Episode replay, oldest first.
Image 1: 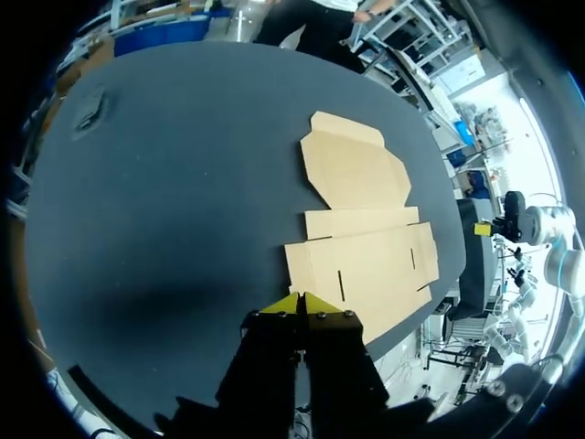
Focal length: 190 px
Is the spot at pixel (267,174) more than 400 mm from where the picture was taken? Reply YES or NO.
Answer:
NO.
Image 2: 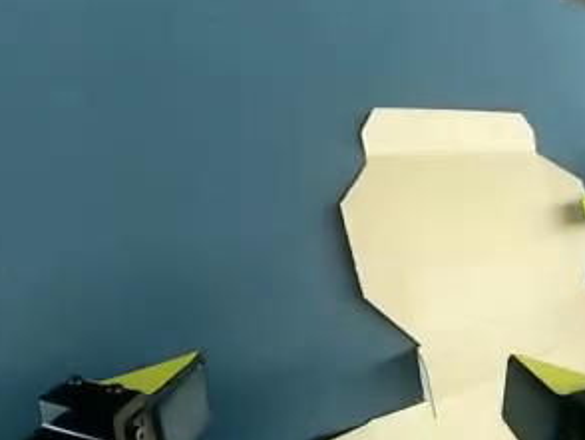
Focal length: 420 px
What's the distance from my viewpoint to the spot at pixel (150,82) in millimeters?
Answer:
It's about 291 mm away.
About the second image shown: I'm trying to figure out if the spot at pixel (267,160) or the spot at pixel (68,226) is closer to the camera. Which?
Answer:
The spot at pixel (68,226), I think.
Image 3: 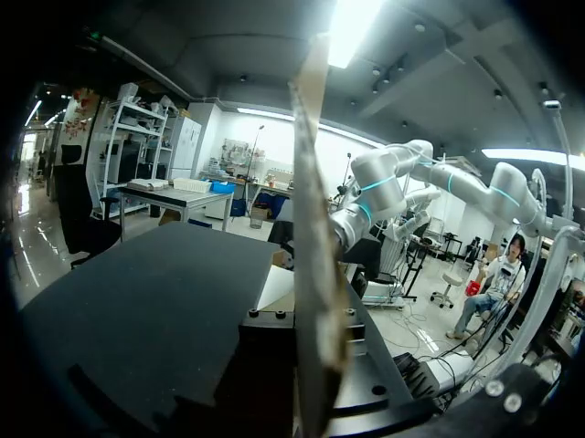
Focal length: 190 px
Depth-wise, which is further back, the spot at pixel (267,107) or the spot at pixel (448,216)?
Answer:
The spot at pixel (448,216) is deeper.
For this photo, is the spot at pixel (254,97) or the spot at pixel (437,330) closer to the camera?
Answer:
The spot at pixel (437,330) is the nearer one.
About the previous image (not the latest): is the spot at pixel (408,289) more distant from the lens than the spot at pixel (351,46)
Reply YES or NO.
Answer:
NO.
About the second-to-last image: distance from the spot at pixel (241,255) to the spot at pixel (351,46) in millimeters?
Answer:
Estimated: 211 mm.
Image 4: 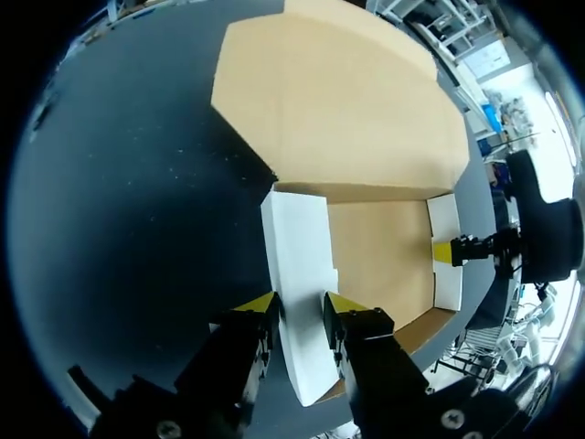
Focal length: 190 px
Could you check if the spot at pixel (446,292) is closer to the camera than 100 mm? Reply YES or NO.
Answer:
NO.
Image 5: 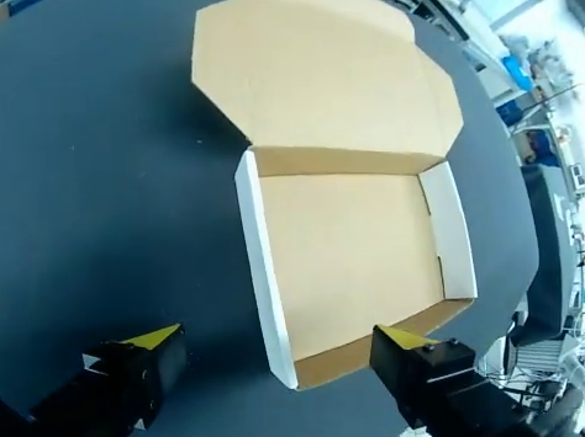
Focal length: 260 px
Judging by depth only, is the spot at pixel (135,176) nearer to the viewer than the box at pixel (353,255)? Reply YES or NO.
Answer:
YES.
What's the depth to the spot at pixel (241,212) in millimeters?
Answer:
Depth: 176 mm.
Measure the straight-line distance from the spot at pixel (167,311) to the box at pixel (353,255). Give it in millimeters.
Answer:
Around 145 mm.
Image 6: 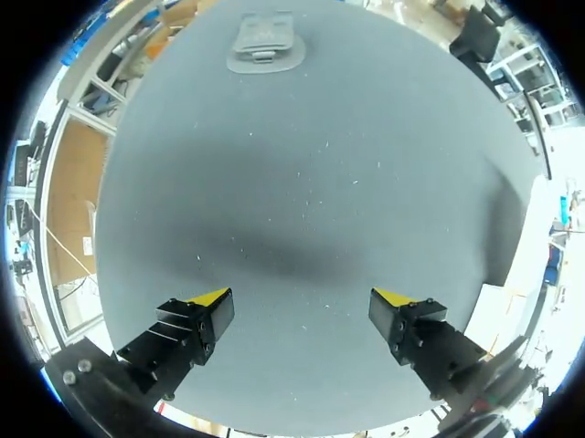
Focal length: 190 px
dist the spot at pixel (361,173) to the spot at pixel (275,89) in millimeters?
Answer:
About 111 mm.
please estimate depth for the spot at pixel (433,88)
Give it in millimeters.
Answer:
158 mm from the camera.
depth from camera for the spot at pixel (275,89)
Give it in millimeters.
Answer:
The depth is 143 mm.
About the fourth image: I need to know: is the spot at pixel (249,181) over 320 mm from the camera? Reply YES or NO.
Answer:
NO.
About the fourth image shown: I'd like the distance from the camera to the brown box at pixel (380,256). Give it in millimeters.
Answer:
Approximately 160 mm.
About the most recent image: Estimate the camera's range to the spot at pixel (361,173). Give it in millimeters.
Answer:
Estimated at 151 mm.
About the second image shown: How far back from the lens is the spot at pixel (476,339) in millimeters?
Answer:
It's 274 mm away.
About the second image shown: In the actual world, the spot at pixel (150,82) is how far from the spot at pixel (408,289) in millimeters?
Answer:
241 mm
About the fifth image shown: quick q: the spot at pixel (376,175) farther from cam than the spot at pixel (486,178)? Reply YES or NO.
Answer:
NO.
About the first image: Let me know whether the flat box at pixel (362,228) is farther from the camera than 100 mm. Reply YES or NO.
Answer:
YES.
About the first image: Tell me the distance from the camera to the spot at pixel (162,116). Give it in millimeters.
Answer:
The spot at pixel (162,116) sits about 186 mm away.
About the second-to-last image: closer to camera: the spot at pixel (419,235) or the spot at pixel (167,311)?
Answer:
The spot at pixel (167,311), it seems.
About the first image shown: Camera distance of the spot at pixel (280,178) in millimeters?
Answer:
I'd say 248 mm.
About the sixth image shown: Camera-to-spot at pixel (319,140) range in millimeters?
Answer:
Estimated at 148 mm.
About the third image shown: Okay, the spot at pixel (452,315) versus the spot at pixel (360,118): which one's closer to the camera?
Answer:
That's the spot at pixel (452,315).
